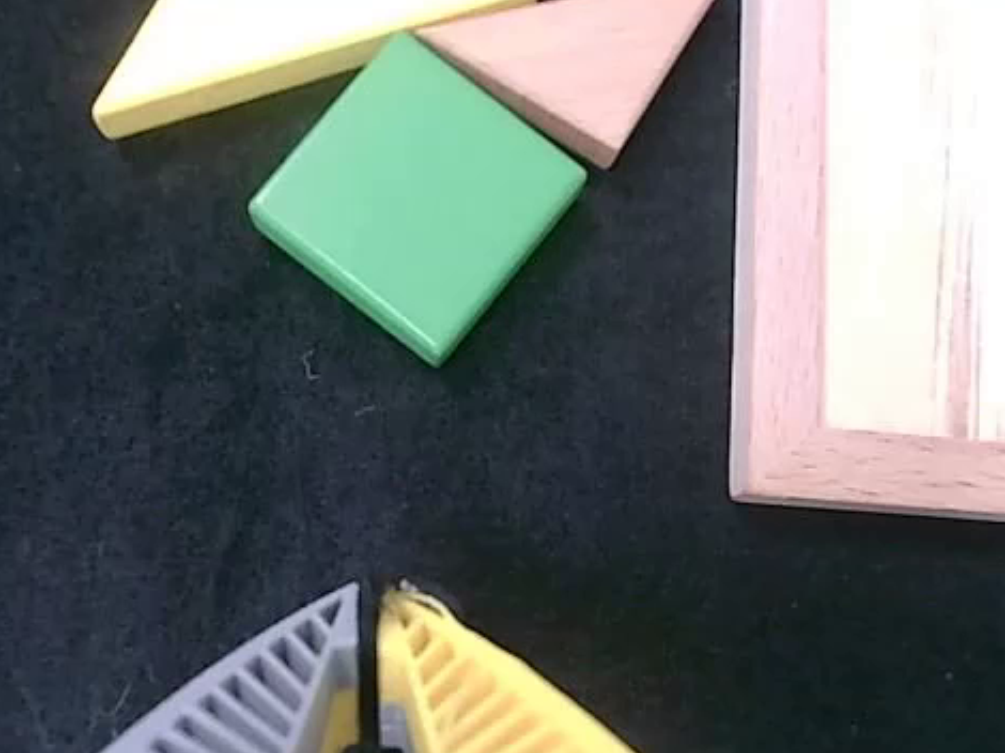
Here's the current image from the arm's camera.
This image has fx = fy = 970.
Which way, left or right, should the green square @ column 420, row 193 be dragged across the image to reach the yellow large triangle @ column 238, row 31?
Left.
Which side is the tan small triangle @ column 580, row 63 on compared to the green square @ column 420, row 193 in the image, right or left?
Right.
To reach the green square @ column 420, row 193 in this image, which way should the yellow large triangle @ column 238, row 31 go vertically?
Down.
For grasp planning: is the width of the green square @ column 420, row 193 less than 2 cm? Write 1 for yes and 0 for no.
0
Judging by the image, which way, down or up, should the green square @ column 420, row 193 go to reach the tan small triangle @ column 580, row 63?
Up.
